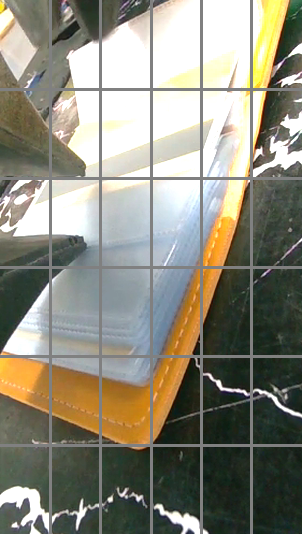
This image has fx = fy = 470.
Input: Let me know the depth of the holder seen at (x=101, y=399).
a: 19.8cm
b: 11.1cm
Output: b
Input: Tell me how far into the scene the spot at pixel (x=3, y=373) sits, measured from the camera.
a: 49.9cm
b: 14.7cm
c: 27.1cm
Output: b
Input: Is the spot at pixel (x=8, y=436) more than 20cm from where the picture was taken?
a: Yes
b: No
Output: b
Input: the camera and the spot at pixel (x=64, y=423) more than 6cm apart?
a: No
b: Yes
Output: b
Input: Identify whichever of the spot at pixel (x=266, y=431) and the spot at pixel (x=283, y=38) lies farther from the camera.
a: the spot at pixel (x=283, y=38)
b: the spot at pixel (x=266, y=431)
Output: a
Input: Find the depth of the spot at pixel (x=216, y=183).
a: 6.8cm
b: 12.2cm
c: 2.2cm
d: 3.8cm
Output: b
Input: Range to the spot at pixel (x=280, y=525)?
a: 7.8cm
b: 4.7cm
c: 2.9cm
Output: a
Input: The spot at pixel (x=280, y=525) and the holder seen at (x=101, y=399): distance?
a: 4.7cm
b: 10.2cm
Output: a
